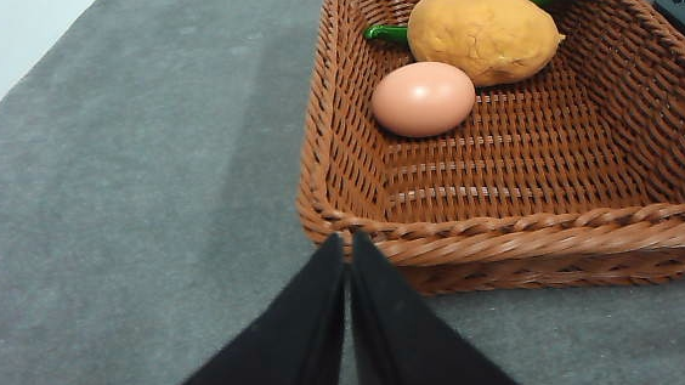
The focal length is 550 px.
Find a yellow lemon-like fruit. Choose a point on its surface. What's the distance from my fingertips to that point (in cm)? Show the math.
Where the fingertips would meet: at (352, 248), depth ≈ 12.3 cm
Yellow lemon-like fruit: at (491, 33), depth ≈ 32.3 cm
Forward = object depth − fingertip depth = 32.3 − 12.3 = 20.0 cm
Right of the fingertips ≈ 8.3 cm
Down from the fingertips ≈ -7.8 cm
Distance = √(forward² + right² + down²) = √(20.0² + 8.3² + (-7.8)²) = 23.0 cm
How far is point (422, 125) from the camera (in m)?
0.306
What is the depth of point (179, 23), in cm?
54.8
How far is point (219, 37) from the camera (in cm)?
50.8
